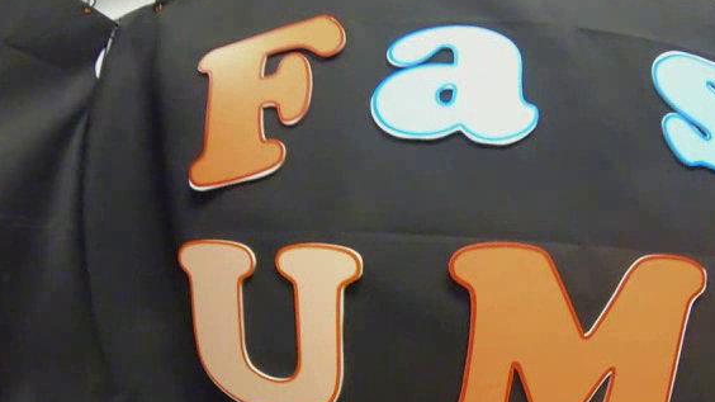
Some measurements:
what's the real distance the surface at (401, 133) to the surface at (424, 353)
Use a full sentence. The real-world distance between the surface at (401, 133) and the surface at (424, 353) is approximately 34.5 cm.
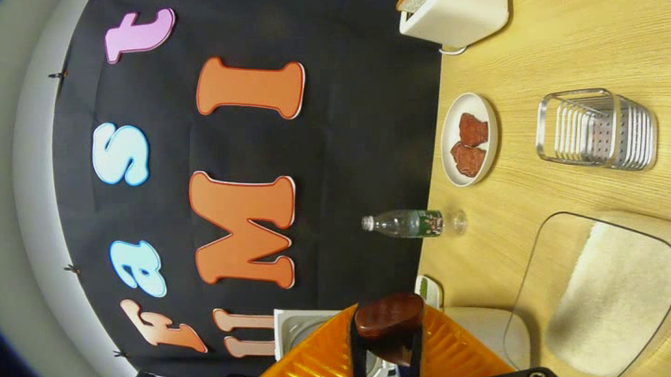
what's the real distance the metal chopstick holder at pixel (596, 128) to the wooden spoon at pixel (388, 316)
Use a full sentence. The real-world distance between the metal chopstick holder at pixel (596, 128) and the wooden spoon at pixel (388, 316) is approximately 31.2 cm.
